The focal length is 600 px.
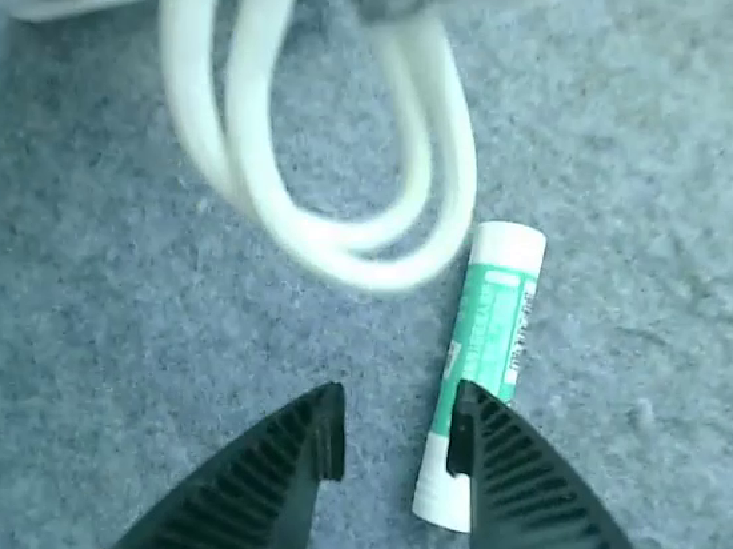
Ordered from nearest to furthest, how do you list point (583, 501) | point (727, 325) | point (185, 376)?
point (583, 501), point (727, 325), point (185, 376)

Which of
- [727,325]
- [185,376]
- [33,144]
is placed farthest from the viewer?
[33,144]

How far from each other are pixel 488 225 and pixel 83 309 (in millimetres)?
130

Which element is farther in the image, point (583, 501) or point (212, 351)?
point (212, 351)

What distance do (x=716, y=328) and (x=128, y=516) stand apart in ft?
0.583

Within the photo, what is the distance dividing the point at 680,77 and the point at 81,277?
198mm

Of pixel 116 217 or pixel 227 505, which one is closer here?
pixel 227 505

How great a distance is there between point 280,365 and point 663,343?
110 mm

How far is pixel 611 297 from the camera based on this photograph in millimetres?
171

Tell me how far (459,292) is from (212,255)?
7.9 cm

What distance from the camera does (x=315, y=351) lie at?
18.1 centimetres

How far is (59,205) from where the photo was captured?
206 mm

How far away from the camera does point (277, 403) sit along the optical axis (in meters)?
0.179

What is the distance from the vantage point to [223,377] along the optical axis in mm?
184

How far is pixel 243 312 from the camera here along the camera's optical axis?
0.187 m

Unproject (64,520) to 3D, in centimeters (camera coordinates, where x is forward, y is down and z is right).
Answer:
(18.2, 7.4, -9.0)

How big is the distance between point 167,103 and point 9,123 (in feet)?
0.191

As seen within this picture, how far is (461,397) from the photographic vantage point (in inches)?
4.59

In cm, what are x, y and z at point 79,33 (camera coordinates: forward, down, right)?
(22.0, -8.6, -10.2)

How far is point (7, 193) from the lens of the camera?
0.689 ft

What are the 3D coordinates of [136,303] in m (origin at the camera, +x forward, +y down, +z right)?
(0.194, 0.009, -0.073)

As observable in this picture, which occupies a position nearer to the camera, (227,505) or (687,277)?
(227,505)

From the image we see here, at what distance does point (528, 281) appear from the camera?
0.522 feet
